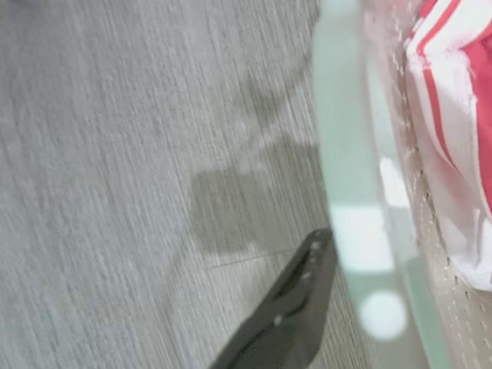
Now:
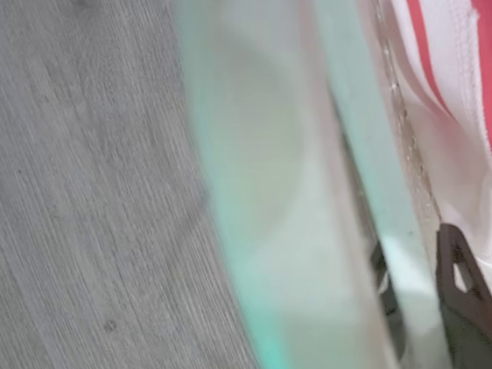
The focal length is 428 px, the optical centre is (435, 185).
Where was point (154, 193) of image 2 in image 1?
[110, 271]
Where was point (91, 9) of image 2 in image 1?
[32, 8]
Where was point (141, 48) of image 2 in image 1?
[100, 69]
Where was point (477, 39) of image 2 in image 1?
moved
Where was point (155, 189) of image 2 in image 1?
[112, 265]
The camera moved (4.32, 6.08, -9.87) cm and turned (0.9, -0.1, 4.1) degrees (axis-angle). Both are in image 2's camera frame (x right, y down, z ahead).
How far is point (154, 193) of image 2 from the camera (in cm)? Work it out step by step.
Match in image 1: (110, 271)
Lens distortion: too large to triangulate
Estimated depth ~ 34.1 cm
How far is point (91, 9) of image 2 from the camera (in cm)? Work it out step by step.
Match in image 1: (32, 8)
Lens distortion: too large to triangulate
Estimated depth ~ 32.1 cm
